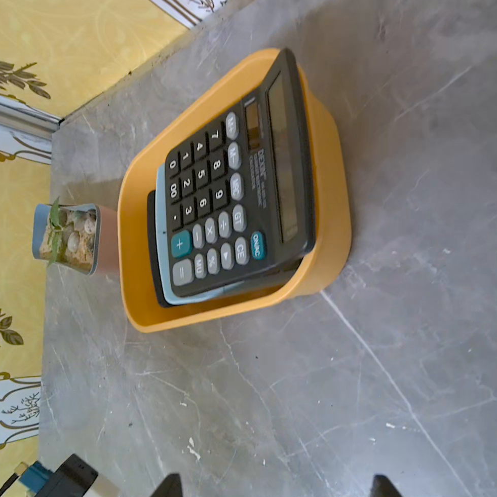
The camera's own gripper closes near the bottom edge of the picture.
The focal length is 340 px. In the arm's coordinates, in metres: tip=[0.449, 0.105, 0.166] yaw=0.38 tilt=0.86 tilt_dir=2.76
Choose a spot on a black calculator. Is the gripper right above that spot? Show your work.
Black calculator: at (237, 200)
Going straight down, the gripper lands at: (437, 402)
Gap right in the image ≈ -0.104 m
Gap up in the image ≈ 0.128 m
Image right, in the arm's axes = (cos(yaw), sin(yaw)) = (cos(0.38), sin(0.38)) = (0.929, 0.371)
Image up, in the arm's axes = (-sin(yaw), cos(yaw)) = (-0.371, 0.929)
Move = gap right * image right + gap up * image up = -0.104 * (0.929, 0.371) + 0.128 * (-0.371, 0.929) = (-0.144, 0.080) m
Goal = tip + move = (0.449, 0.105) + (-0.144, 0.080) = (0.305, 0.185) m
Distance to move = sqrt((-0.144)^2 + 0.080^2) = 0.165 m
Lined up (within 0.02 m)? 0.165 >= 0.02, so no
